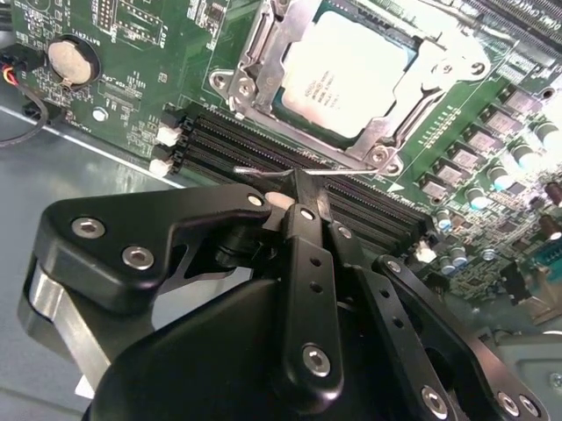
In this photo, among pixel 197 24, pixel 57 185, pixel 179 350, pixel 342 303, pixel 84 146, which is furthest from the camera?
pixel 84 146

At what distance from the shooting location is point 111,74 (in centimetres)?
16.8

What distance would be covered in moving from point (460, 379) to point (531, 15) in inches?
5.10

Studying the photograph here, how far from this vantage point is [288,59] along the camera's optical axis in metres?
0.14

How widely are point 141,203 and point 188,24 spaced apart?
0.330 ft

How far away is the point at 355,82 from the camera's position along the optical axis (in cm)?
14.5

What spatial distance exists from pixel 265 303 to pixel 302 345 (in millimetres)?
18

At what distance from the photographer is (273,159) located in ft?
0.60

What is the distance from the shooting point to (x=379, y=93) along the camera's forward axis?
14.7 cm

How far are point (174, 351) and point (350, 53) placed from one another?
0.413 feet

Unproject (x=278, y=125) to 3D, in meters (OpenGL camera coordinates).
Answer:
(0.000, 0.040, -0.170)

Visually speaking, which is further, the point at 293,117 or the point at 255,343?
the point at 293,117

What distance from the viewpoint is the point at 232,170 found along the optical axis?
0.19m

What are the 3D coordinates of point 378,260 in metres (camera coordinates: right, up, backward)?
(0.034, -0.018, -0.119)

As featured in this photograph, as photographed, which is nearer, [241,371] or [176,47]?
[241,371]

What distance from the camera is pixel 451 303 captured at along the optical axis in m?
0.23

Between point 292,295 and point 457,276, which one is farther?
point 457,276

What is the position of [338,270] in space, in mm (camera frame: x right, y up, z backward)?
(18, -19, -106)

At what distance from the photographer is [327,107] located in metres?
0.15

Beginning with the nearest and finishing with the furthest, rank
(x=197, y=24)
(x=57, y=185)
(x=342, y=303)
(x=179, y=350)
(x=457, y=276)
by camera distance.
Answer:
(x=179, y=350), (x=342, y=303), (x=197, y=24), (x=57, y=185), (x=457, y=276)

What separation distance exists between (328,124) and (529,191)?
0.11m

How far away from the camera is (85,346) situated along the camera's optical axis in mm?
65
